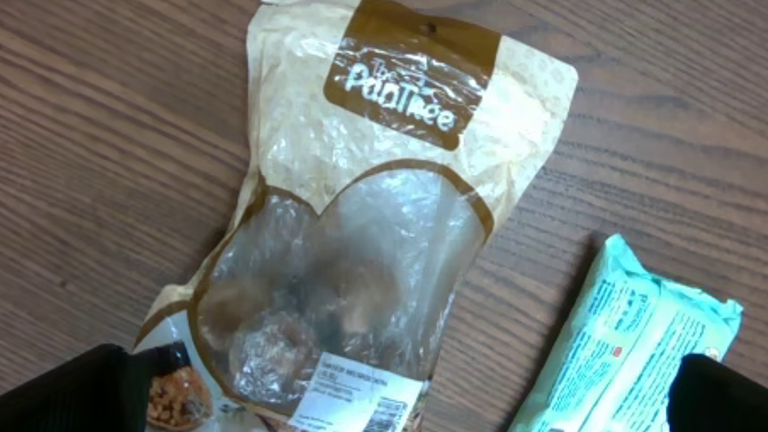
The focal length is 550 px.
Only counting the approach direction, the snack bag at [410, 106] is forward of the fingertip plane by 17 centimeters.
